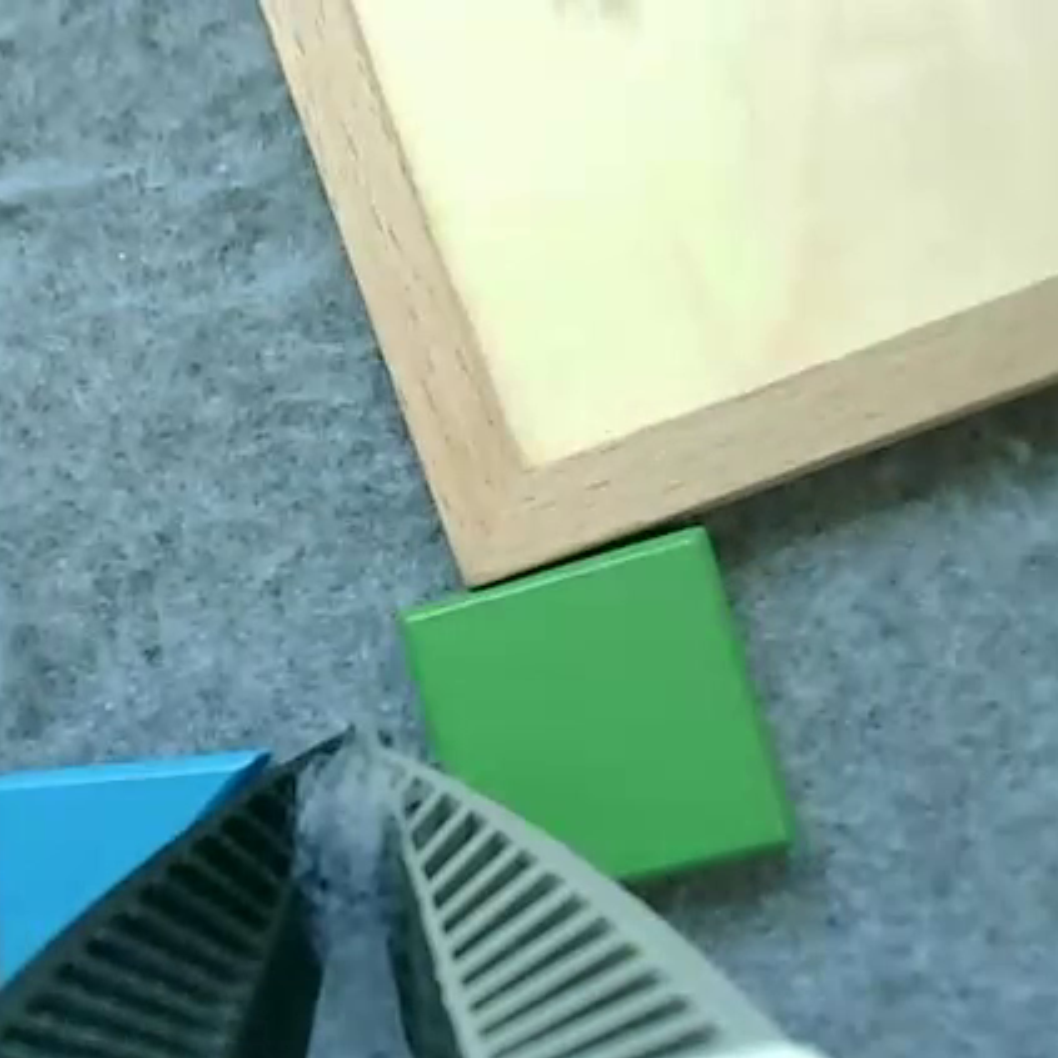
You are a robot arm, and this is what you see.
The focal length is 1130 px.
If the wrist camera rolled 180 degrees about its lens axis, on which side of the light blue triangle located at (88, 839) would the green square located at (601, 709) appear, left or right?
Left.

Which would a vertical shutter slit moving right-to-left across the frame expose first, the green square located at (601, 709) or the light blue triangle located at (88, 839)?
The green square.

